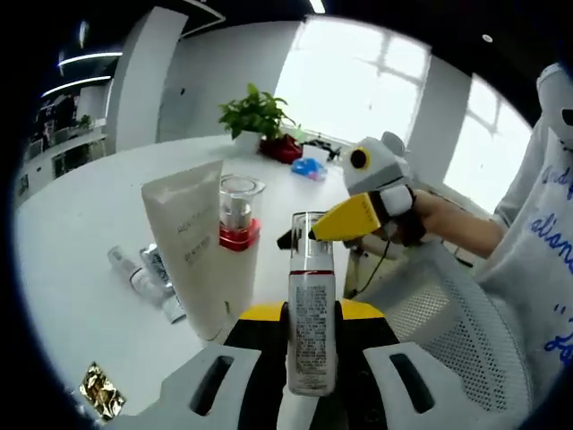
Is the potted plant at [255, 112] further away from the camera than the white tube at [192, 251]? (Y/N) Y
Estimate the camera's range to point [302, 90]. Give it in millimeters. 1848 mm
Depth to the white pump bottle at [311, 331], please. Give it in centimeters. 8.7 cm
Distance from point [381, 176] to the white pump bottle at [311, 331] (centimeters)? 17.0 cm
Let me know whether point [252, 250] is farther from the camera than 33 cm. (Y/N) N
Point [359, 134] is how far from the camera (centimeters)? 195.3 cm
